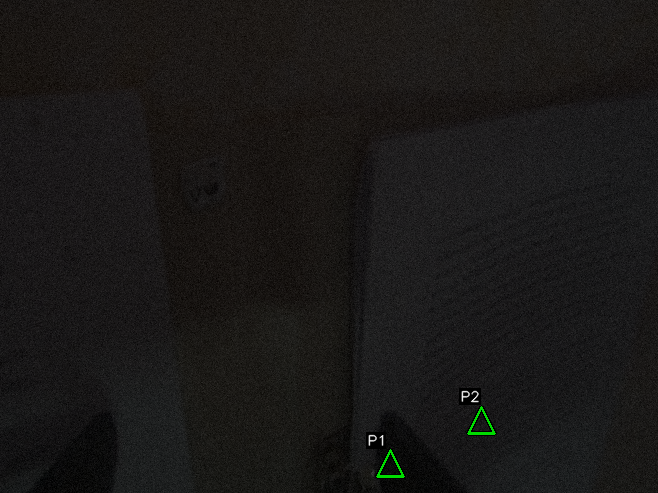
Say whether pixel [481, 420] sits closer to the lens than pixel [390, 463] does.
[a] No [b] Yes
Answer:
a
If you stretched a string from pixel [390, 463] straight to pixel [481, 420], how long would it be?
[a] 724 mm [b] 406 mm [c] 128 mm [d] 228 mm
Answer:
c
